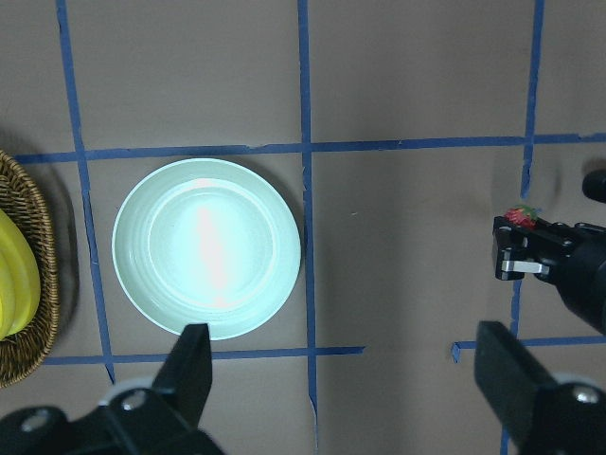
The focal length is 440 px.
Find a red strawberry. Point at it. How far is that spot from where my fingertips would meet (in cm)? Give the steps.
Where the fingertips would meet: pixel (342, 333), depth: about 15.9 cm
Red strawberry: pixel (523, 215), depth: about 42.1 cm
Ahead = object depth - fingertip depth = 42.1 - 15.9 = 26.2 cm
Right of the fingertips: about 19.0 cm
Down from the fingertips: about -4.9 cm
Straight-line distance = sqrt(ahead^2 + right^2 + down^2) = sqrt(26.2^2 + 19.0^2 + (-4.9)^2) = 32.7 cm
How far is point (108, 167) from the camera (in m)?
0.470
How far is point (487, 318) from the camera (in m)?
0.516
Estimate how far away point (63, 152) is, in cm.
46.6
